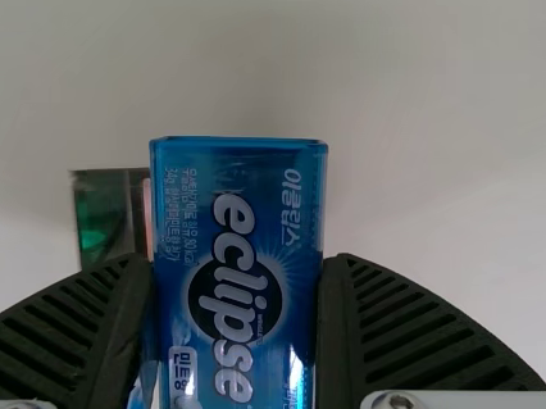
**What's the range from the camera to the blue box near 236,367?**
11.3 cm

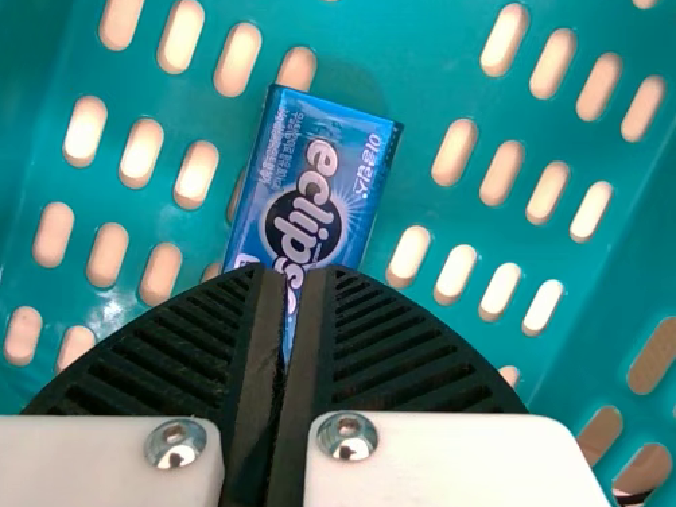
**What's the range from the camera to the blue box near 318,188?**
15.0 cm

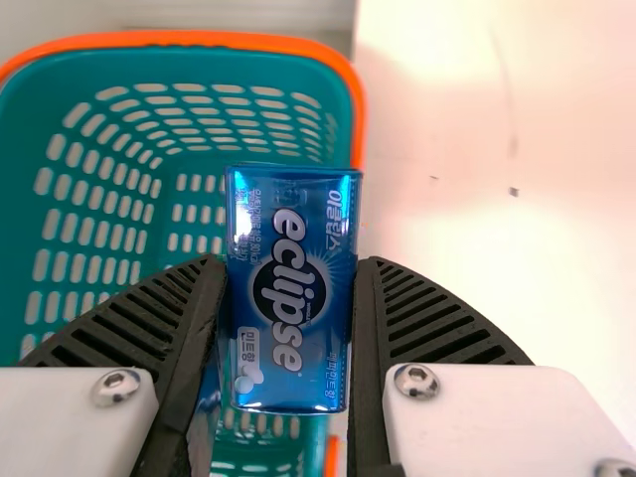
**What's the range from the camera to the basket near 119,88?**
32.5 cm

